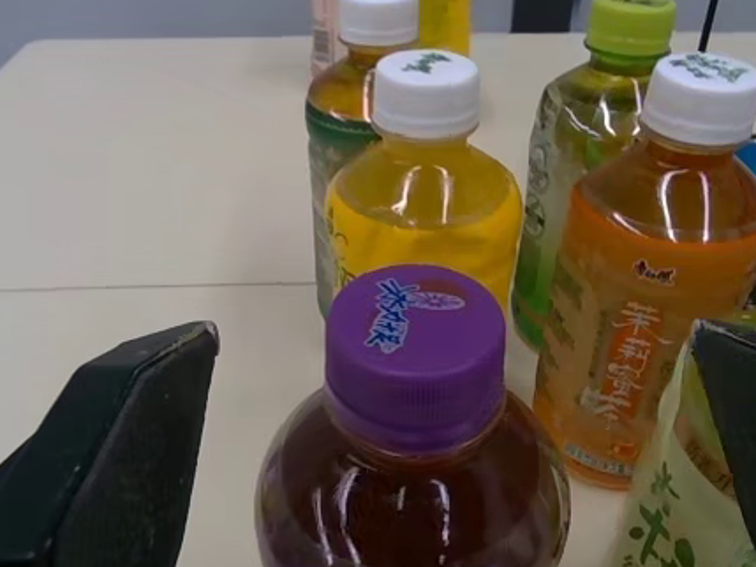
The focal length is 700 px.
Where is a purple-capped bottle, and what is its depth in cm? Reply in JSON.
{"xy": [413, 472], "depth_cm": 12.4}
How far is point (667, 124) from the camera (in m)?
0.190
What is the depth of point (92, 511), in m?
0.062
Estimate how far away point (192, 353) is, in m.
0.091
